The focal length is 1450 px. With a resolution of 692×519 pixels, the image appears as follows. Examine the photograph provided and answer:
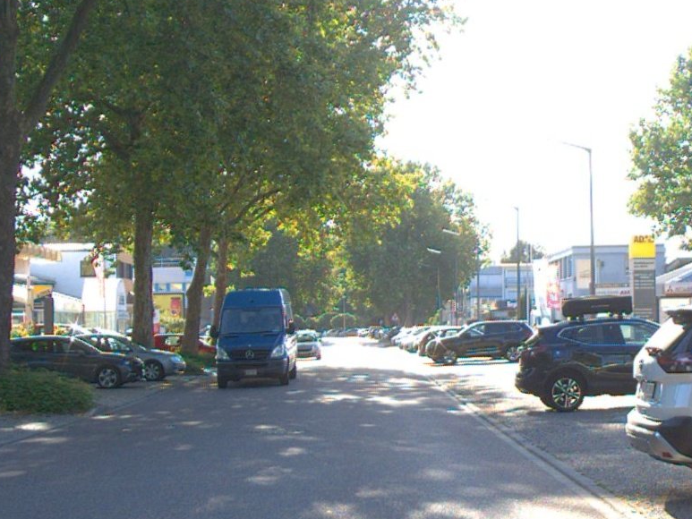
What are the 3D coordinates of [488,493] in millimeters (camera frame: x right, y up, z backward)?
(1244, -1950, -12553)

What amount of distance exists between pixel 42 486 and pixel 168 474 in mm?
1262

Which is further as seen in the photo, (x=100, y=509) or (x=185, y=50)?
(x=185, y=50)

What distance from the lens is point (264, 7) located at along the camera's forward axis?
2754 centimetres

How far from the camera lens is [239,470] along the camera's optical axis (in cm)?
1448

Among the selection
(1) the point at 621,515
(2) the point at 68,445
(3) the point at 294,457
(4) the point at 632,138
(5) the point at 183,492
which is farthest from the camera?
(4) the point at 632,138

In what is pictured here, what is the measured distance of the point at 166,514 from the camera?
1086 cm

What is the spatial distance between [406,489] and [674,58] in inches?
2504

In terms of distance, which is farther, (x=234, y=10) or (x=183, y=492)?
(x=234, y=10)

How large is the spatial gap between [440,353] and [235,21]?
114ft

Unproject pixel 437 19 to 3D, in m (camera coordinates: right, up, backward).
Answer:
(3.25, 8.07, -51.24)

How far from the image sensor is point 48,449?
18766mm

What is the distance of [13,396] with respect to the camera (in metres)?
28.6

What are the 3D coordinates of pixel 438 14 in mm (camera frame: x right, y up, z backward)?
(3182, 8013, -49856)

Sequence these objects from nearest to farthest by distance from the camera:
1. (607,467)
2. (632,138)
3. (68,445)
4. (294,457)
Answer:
1. (607,467)
2. (294,457)
3. (68,445)
4. (632,138)

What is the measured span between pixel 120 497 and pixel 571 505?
148 inches

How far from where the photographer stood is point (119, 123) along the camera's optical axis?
55.5 metres

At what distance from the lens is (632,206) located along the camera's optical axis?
71.7m

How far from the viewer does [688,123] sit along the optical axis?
235ft

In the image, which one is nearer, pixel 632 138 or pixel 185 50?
pixel 185 50

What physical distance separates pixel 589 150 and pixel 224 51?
109 feet

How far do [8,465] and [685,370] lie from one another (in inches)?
314

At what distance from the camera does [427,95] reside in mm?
51146
